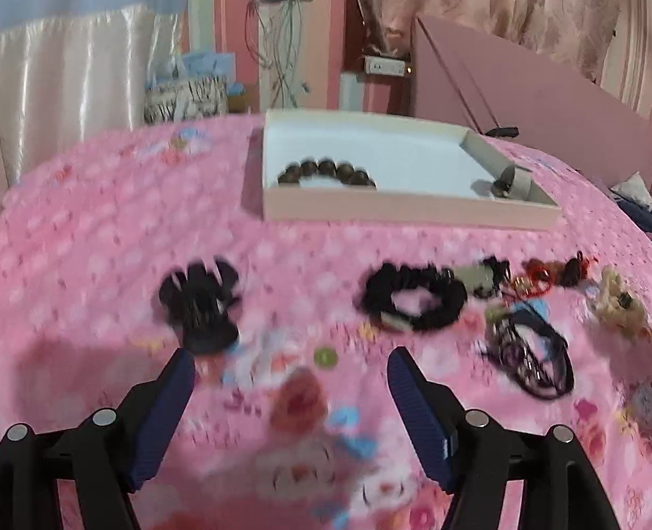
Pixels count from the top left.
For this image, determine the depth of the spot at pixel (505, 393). 16 cm.
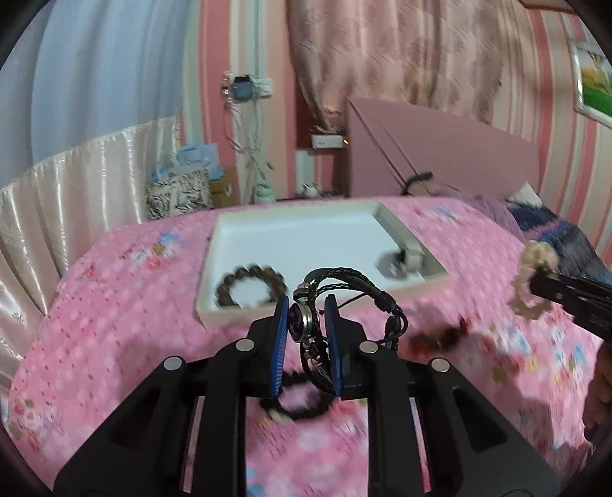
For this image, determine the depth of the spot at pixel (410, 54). 82 cm.
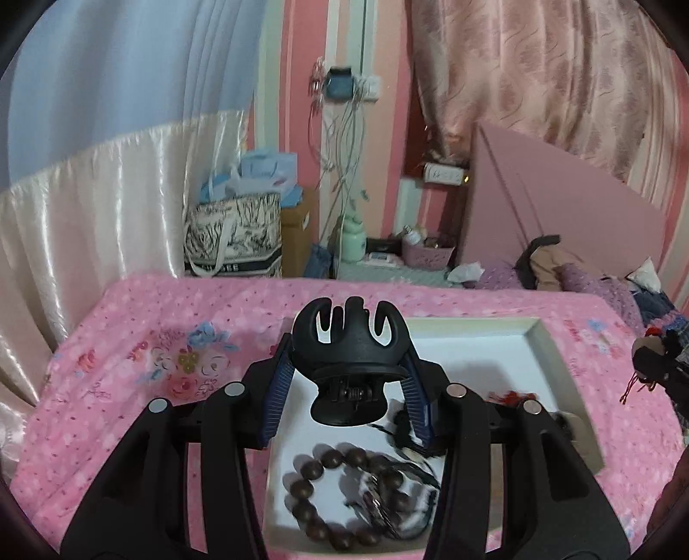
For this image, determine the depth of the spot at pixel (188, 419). 6 cm.
